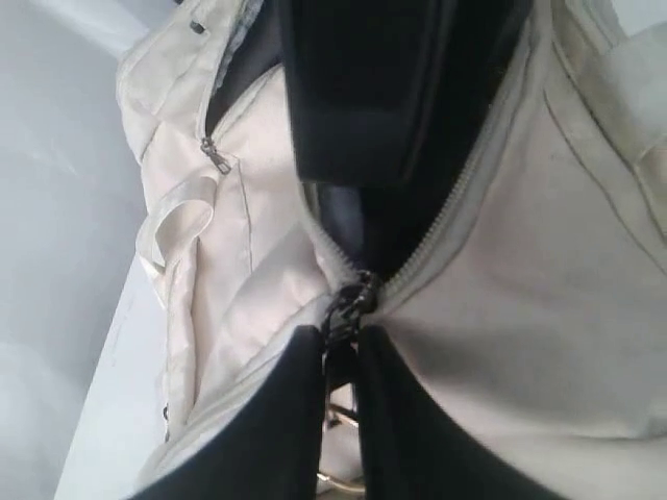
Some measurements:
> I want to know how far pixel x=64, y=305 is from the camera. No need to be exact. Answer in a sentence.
From the lens, pixel x=64, y=305 is about 63 centimetres away.
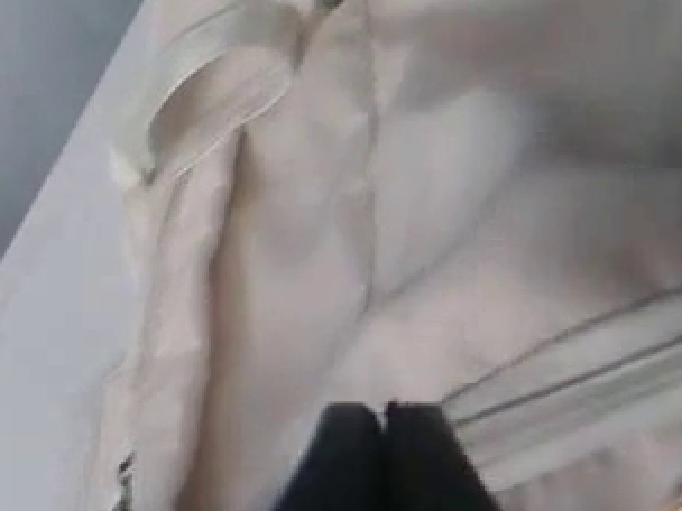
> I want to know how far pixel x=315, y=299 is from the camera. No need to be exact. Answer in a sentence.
From the lens, pixel x=315, y=299 is about 38 centimetres away.
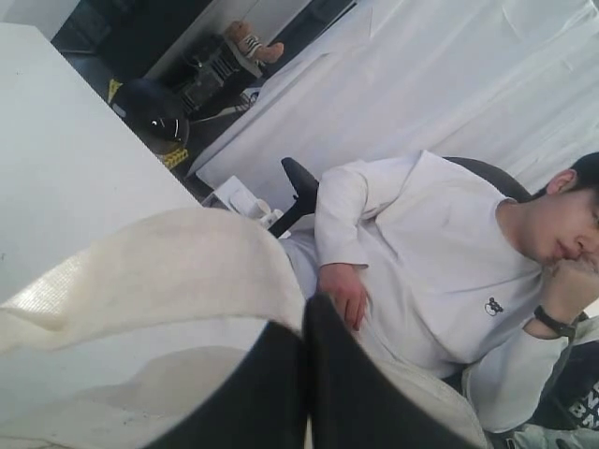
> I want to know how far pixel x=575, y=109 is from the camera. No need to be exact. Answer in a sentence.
From the lens, pixel x=575, y=109 is about 170 centimetres away.
